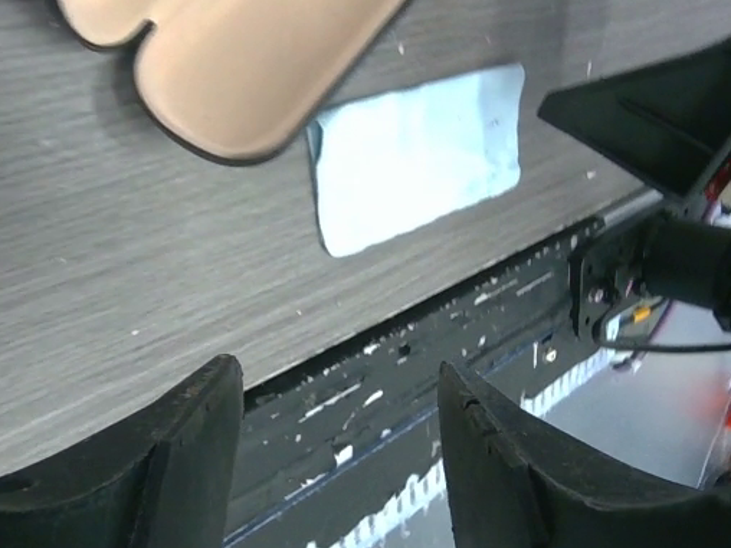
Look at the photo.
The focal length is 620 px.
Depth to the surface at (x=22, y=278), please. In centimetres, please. Approximately 20.2 centimetres.
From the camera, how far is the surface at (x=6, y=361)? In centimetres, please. Approximately 20.5 centimetres.
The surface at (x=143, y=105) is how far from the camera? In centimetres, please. Approximately 21.5 centimetres.
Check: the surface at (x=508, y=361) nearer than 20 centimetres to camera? No.
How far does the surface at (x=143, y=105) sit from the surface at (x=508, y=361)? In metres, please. Approximately 0.277 metres.
